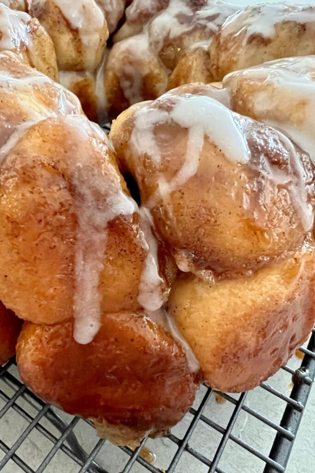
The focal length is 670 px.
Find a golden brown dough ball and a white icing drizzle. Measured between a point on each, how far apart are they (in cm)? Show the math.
Golden brown dough ball: at (110, 374), depth ≈ 18.2 cm
White icing drizzle: at (92, 232), depth ≈ 17.0 cm
Offset in the image plane ≈ 3.9 cm
Depth offset = 18.2 - 17.0 = 1.2 cm
Straight-line distance = sqrt(offset in the image plane^2 + depth offset^2) = sqrt(3.9^2 + 1.2^2) = 4.1 cm
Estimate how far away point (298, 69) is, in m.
0.188
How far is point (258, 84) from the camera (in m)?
0.185
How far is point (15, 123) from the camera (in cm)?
17.2
